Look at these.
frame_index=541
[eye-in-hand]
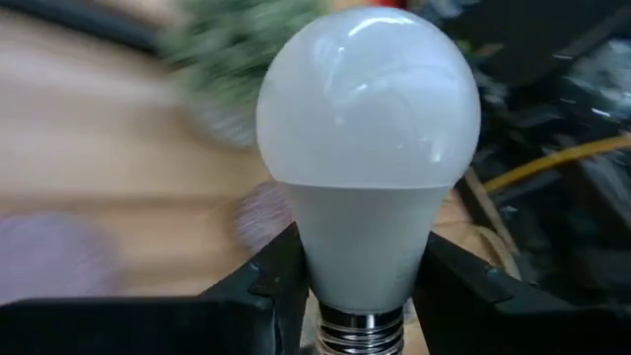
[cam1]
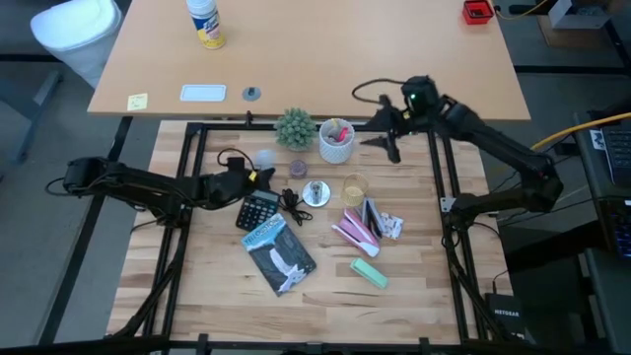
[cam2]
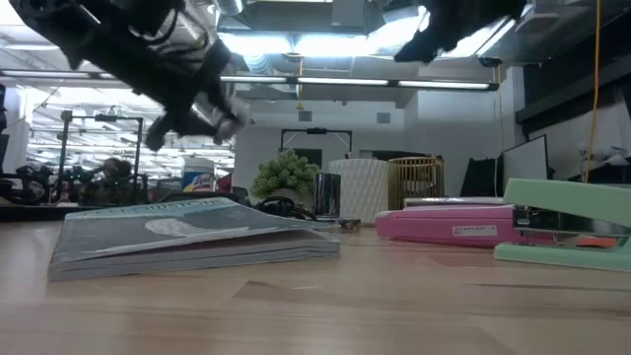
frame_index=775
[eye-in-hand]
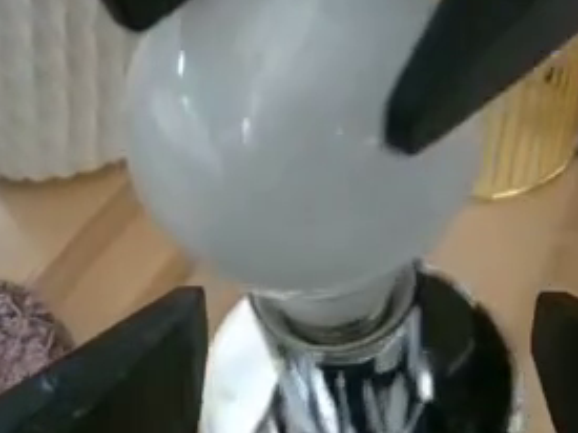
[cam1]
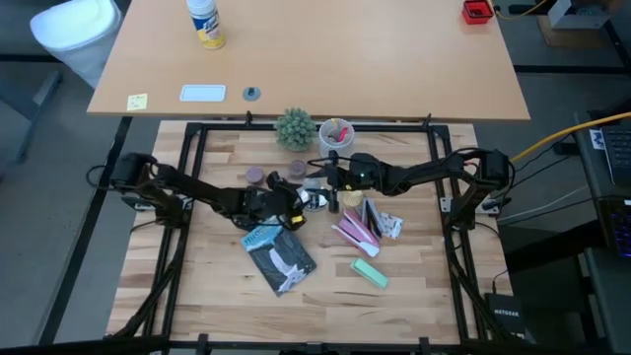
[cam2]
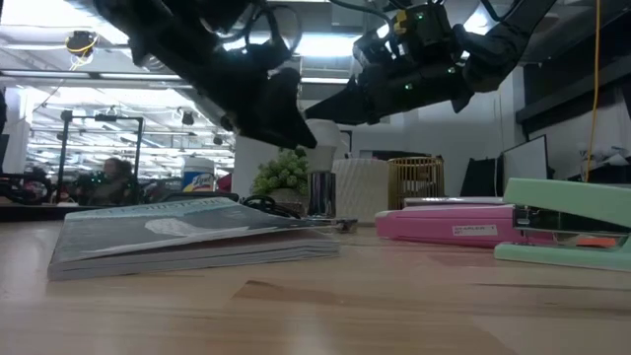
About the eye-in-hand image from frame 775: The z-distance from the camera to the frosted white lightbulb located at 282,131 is 9 cm.
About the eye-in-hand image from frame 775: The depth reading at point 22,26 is 24 cm.
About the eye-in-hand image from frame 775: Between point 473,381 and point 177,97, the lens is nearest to point 177,97.
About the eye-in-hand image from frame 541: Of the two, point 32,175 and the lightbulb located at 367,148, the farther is point 32,175.
